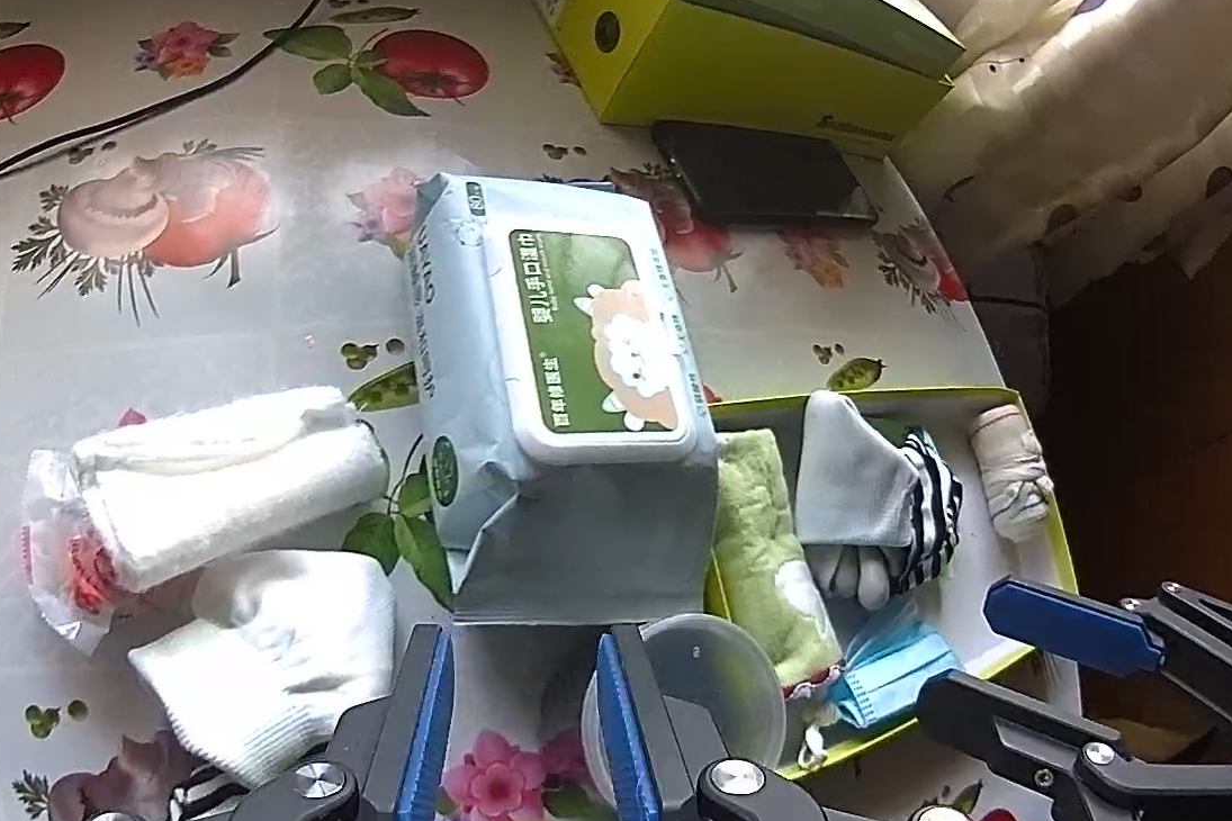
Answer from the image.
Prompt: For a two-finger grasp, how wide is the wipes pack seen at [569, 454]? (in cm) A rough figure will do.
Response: Around 10 centimetres, I'd say.

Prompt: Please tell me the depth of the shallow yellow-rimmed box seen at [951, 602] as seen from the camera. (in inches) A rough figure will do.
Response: The depth is 13 inches.

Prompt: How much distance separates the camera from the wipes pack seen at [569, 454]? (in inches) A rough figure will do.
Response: About 8 inches from the camera.

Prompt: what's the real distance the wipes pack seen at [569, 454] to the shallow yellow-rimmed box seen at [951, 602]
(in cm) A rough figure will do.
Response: Roughly 26 centimetres.

